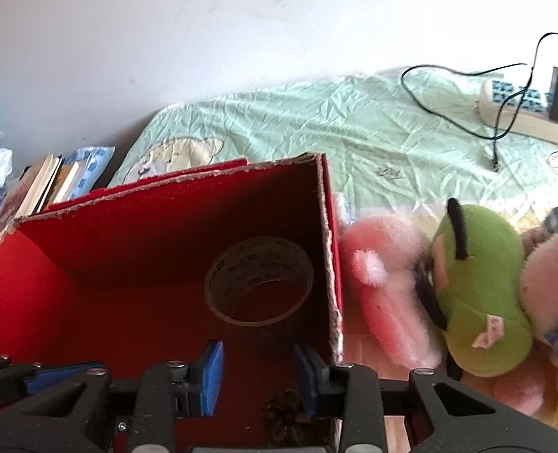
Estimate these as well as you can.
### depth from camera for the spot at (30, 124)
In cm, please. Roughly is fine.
68 cm

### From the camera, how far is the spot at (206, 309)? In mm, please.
322 mm

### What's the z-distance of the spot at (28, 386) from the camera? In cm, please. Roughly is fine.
16 cm

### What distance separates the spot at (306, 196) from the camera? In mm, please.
259 mm

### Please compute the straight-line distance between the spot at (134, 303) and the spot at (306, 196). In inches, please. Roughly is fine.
8 in

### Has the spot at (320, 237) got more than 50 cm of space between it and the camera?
no

